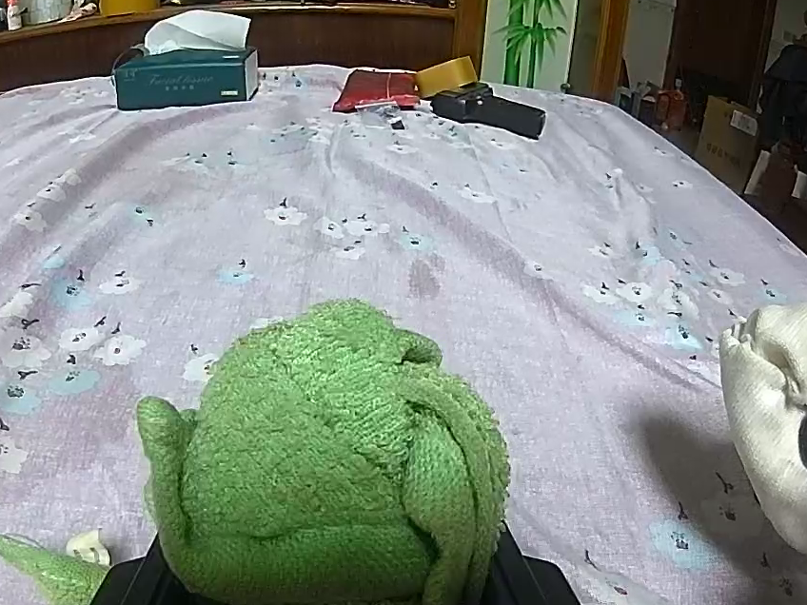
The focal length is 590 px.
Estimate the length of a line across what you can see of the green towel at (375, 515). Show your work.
Physical size: about 5.9 cm
Edges: (145, 497), (500, 526)
Apparent size = sqrt((500 - 145)^2 + (526 - 497)^2) = 356 px
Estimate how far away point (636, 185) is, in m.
0.430
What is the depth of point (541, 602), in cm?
8.2
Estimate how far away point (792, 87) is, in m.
1.939
